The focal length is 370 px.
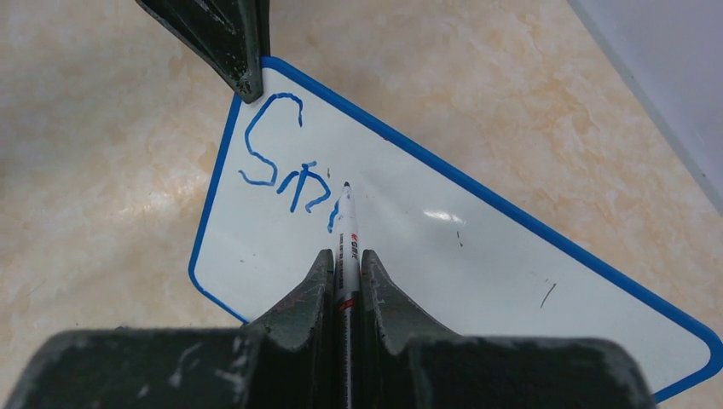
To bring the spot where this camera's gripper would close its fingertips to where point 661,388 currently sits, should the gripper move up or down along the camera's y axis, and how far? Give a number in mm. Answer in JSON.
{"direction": "down", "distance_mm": 83}

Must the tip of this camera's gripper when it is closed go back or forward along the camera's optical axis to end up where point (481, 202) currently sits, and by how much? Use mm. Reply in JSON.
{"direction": "forward", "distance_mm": 46}

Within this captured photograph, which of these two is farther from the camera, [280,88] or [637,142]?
[637,142]

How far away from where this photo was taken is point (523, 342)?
0.033 metres

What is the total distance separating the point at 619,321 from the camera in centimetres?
20.0

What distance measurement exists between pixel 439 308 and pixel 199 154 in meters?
0.273

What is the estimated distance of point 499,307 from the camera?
220mm

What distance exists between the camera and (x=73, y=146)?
353mm

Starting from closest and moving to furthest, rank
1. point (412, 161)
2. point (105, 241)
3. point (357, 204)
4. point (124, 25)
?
point (412, 161) < point (357, 204) < point (105, 241) < point (124, 25)

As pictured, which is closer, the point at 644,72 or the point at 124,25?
the point at 124,25

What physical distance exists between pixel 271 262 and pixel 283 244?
2.3 centimetres

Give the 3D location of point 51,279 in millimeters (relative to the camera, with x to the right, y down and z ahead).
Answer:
(-277, 65, 325)

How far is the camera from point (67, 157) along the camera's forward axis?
35.0cm

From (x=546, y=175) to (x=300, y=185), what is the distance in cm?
29.1

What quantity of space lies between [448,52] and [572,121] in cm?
16.1

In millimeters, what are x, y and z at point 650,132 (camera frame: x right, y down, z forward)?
(334, -86, 420)

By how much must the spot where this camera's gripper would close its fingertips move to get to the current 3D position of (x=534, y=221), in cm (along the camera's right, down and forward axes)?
(9.4, -1.3, 4.3)

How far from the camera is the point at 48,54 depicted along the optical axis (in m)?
0.372

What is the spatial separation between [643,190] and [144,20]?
0.574 metres

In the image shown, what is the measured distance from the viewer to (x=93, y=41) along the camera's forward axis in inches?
14.94

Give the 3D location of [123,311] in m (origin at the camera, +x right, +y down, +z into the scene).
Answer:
(-0.212, 0.093, 0.325)

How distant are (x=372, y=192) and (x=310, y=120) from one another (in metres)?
0.054

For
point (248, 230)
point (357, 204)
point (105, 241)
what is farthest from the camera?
point (105, 241)

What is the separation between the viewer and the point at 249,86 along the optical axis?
203mm

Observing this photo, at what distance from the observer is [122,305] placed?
32.6cm

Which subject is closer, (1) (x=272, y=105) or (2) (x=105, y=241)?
(1) (x=272, y=105)

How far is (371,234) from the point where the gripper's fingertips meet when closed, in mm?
80
